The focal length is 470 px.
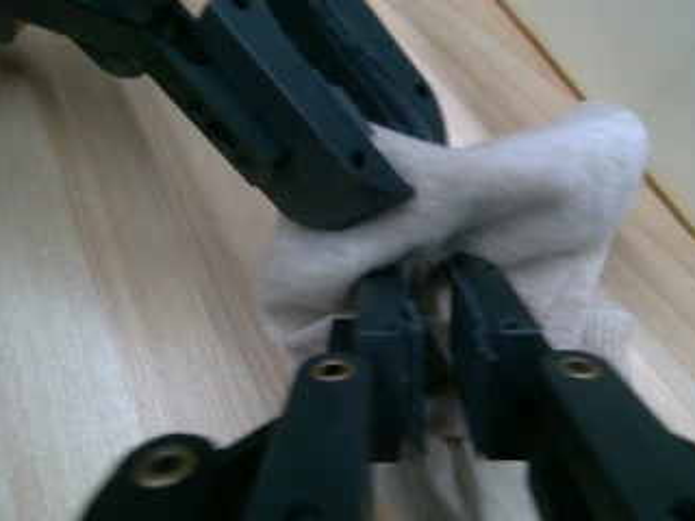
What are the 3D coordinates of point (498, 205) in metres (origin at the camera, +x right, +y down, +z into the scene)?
(0.025, -0.009, 0.076)

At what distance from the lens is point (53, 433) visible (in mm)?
113

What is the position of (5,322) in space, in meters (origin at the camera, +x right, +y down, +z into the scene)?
(-0.086, 0.016, 0.125)

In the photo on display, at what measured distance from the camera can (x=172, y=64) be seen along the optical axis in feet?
0.22

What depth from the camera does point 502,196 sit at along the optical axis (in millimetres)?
75

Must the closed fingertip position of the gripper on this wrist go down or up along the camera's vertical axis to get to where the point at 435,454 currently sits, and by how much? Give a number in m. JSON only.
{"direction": "down", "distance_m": 0.033}

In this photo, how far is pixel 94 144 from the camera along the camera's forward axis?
0.15 metres

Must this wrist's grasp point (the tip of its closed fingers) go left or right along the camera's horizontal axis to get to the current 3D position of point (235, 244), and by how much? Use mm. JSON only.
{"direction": "left", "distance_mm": 49}

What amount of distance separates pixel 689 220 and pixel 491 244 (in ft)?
0.30

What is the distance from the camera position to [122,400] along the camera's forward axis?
11.6 centimetres

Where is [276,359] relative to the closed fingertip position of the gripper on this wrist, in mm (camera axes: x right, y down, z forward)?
(-36, 18, 9)

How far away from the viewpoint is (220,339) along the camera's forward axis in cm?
12.3

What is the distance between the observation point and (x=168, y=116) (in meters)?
0.16

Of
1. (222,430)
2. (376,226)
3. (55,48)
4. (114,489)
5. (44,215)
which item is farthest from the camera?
(55,48)

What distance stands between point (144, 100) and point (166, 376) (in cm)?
9.4

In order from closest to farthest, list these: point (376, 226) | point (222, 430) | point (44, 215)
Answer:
point (376, 226) < point (222, 430) < point (44, 215)

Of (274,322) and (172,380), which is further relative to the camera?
(172,380)

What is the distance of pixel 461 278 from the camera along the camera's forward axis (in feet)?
0.27

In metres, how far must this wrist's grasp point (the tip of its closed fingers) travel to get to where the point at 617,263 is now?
0.07

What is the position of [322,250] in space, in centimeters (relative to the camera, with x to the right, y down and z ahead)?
(-0.4, -0.2, 8.2)

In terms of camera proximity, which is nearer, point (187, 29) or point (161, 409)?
point (187, 29)

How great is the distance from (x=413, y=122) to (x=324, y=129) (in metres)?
0.02

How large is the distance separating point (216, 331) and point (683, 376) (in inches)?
4.86

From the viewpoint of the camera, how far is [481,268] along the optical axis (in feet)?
0.28

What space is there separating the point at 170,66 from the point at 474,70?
13.1cm

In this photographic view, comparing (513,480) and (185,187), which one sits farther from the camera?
(185,187)

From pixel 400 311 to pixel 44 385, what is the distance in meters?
0.10
